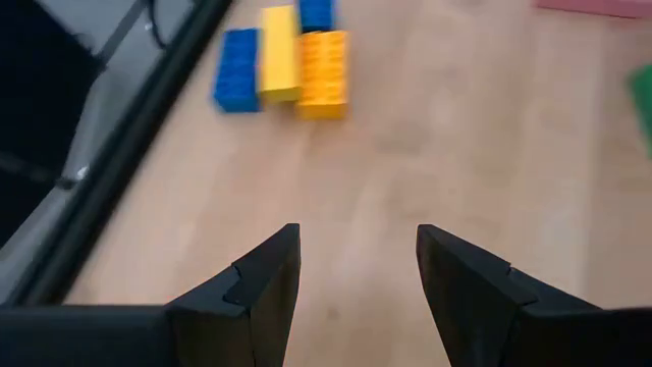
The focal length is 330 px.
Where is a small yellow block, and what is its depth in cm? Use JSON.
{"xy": [322, 101], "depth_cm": 22.7}
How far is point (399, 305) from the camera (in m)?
0.195
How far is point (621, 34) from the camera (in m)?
0.247
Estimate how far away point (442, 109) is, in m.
0.238
